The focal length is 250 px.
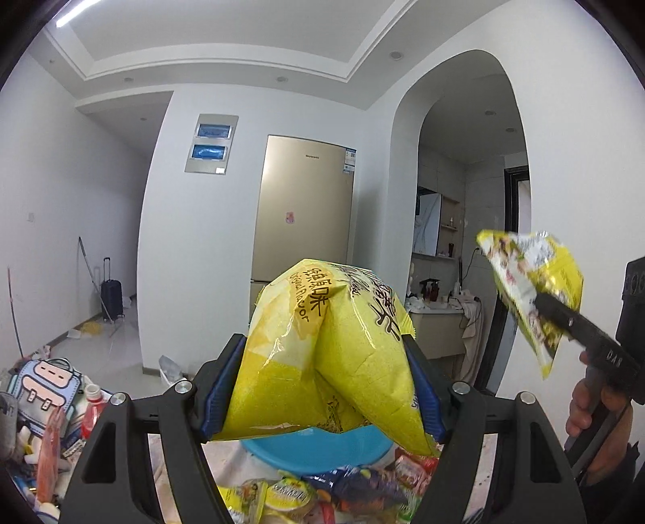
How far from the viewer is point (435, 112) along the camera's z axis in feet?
4.801

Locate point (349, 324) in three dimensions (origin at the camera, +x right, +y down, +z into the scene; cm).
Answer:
(1.1, 2.0, 9.3)

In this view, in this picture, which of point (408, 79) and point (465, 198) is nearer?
point (408, 79)

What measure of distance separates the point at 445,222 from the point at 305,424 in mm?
2468

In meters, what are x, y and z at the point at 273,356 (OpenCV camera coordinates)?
(-0.017, 0.030, 0.083)

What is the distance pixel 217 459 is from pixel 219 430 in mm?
467

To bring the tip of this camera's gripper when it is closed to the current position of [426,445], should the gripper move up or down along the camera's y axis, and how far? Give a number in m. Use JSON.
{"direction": "down", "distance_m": 0.025}

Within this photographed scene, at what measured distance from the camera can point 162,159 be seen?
1462 millimetres

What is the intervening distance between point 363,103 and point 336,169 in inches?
38.88

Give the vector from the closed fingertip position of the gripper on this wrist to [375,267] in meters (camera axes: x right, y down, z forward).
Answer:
(0.352, -0.061, 1.470)

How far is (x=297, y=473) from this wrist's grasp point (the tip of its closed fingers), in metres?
0.332

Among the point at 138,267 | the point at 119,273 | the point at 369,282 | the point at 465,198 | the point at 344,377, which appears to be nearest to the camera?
the point at 344,377

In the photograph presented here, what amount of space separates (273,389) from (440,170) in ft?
8.501

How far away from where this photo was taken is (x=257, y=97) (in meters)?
1.593

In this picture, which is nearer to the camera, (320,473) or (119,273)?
(320,473)

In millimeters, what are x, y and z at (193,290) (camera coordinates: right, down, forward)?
(-959, 138, 1669)

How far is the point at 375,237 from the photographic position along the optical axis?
163.4cm

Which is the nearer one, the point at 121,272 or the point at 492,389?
the point at 492,389

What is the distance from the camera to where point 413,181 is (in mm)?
1554

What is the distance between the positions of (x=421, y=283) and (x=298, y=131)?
168.3cm

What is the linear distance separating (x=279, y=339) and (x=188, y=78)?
7.508 feet

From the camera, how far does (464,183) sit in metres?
2.224

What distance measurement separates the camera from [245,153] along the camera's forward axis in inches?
64.80

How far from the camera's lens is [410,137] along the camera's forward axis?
4.926 feet

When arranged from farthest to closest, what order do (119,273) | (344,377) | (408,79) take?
1. (119,273)
2. (408,79)
3. (344,377)

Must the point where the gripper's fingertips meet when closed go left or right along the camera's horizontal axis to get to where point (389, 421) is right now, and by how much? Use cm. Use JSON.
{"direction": "right", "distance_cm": 2.4}

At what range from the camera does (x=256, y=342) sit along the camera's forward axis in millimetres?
90
